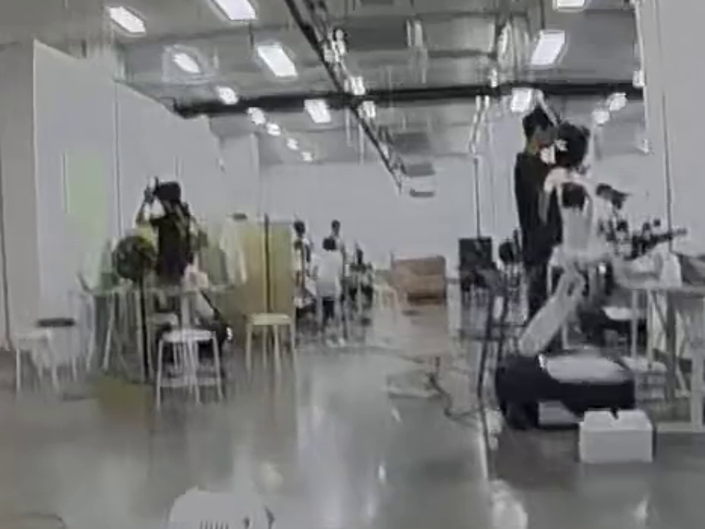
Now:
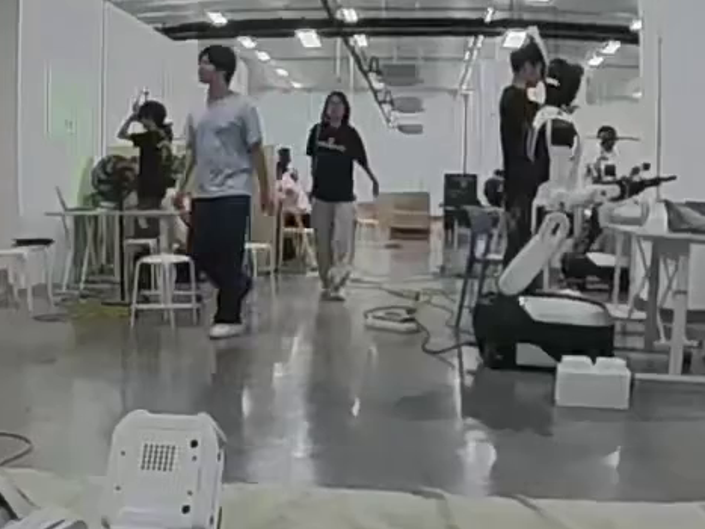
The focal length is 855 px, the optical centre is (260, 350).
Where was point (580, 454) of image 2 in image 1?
[608, 508]
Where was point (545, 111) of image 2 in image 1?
[555, 173]
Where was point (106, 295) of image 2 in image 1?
[129, 373]
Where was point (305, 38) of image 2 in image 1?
[314, 110]
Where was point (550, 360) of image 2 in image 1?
[572, 417]
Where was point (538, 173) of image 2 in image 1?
[551, 234]
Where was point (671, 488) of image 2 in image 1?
out of view
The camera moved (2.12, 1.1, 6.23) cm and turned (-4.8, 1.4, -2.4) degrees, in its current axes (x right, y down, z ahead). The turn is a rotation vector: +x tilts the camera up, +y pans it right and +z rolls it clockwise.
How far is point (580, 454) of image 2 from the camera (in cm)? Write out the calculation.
In image 1: (608, 508)
Lens distortion: too large to triangulate
Depth ~ 284.1 cm
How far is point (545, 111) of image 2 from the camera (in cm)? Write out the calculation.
In image 1: (555, 173)
Lens distortion: too large to triangulate
Depth ~ 396.5 cm
